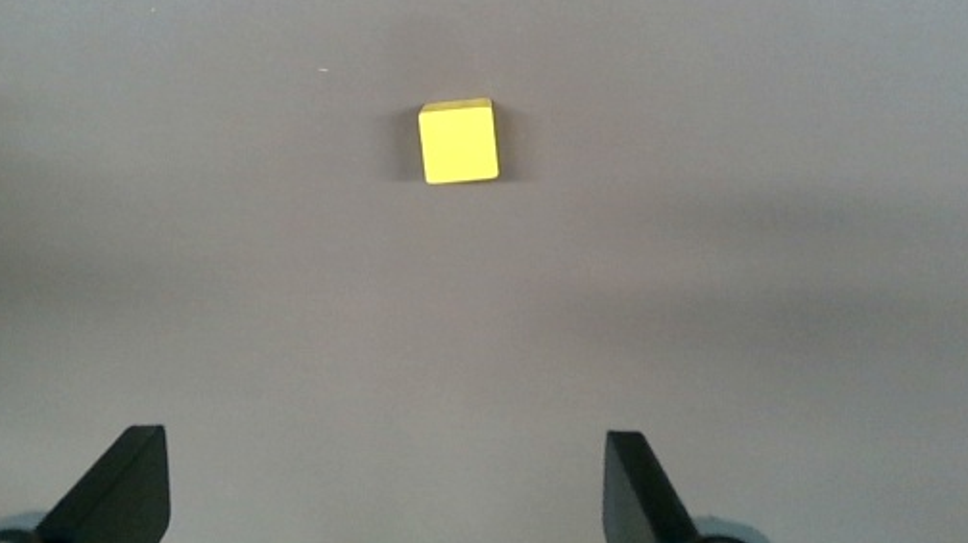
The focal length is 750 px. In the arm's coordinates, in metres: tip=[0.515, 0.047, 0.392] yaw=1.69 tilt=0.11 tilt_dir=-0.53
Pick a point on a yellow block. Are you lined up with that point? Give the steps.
Yellow block: at (458, 129)
Spot straight below the gripper: (454, 164)
Offset right in the image ≈ 0.003 m
Offset up in the image ≈ 0.024 m
Image right, in the arm's axes = (cos(yaw), sin(yaw)) = (cos(1.69), sin(1.69)) = (-0.119, 0.993)
Image up, in the arm's axes = (-sin(yaw), cos(yaw)) = (-0.993, -0.119)
Move = offset right · image right + offset up · image up = 0.003 · (-0.119, 0.993) + 0.024 · (-0.993, -0.119) = (-0.024, 0.000) m
Goal = tip + move = (0.515, 0.047) + (-0.024, 0.000) = (0.491, 0.047) m
Distance to move = √((-0.024)² + 0.000²) = 0.024 m
Lined up (within 0.02 m)? 0.024 ≥ 0.02, so no
